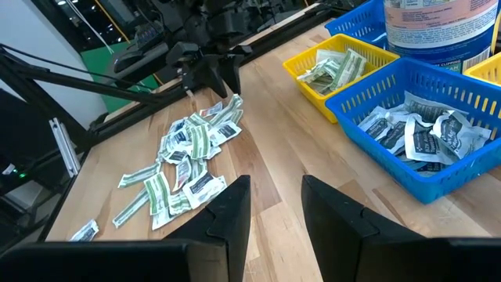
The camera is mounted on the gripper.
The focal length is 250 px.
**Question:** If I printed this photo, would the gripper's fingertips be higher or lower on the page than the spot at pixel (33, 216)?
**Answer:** In the photo, the gripper's fingertips appear higher than the spot at pixel (33, 216).

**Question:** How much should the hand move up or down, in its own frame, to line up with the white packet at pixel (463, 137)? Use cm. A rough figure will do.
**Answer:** It's 2 centimetres down in the gripper's frame.

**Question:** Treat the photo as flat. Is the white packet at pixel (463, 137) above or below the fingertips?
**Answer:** In the photo, the white packet at pixel (463, 137) is above the fingertips.

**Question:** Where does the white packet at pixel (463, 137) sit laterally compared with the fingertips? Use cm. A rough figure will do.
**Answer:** About 18 centimetres to the right, I think.

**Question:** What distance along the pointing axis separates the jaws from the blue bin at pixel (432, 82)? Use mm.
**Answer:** 180 millimetres more.

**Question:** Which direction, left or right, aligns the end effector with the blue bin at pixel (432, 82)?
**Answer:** Right, no doubt.

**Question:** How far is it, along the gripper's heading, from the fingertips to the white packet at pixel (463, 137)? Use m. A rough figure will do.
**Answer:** About 0.12 metres.

